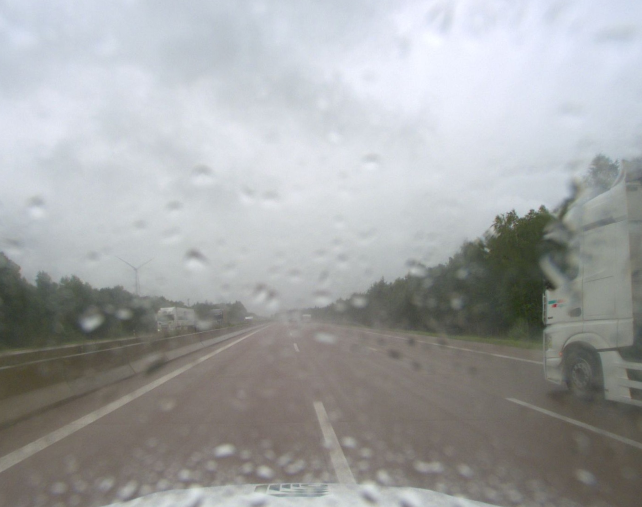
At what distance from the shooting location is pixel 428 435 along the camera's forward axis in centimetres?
549

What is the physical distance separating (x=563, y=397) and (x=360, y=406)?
3.74m

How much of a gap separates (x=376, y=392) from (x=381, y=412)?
198 centimetres

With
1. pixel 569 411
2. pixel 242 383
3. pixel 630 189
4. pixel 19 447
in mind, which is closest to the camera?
pixel 19 447

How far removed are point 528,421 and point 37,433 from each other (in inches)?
264

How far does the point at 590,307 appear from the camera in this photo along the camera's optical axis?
8.05 metres

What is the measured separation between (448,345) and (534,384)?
41.6ft

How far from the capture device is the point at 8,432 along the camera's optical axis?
5511 mm

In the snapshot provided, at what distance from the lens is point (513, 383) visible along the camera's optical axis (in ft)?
32.1

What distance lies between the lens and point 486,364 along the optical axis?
530 inches

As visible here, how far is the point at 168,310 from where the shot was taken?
2580 inches

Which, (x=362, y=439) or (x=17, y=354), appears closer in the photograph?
(x=362, y=439)

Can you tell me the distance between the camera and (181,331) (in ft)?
68.6

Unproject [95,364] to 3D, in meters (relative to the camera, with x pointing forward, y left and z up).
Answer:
(9.52, 5.13, -2.47)

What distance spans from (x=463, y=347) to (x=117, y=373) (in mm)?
15352

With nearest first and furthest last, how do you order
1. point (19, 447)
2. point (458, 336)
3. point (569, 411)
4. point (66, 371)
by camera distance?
point (19, 447) → point (569, 411) → point (66, 371) → point (458, 336)

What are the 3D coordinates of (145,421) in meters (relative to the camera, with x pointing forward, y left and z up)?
(6.10, 2.57, -2.41)

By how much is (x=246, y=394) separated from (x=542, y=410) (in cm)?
508

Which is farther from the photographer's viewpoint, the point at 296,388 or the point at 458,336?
the point at 458,336

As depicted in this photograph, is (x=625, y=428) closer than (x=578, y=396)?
Yes

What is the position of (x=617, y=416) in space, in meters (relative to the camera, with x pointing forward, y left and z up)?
(6.71, -4.29, -2.38)

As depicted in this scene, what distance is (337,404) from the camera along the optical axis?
743 centimetres

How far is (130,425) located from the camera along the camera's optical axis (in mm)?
5900
